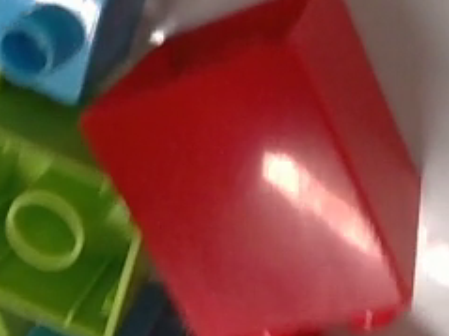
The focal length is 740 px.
(1) 3 cm wide hole, the red brick at <256, 166> pass or not
Return JSON.
Solution: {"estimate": false}
(2) Tell me the distance from the camera to the red brick at <256, 166>. (Unit: cm) Return JSON.
Solution: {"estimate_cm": 9.1}
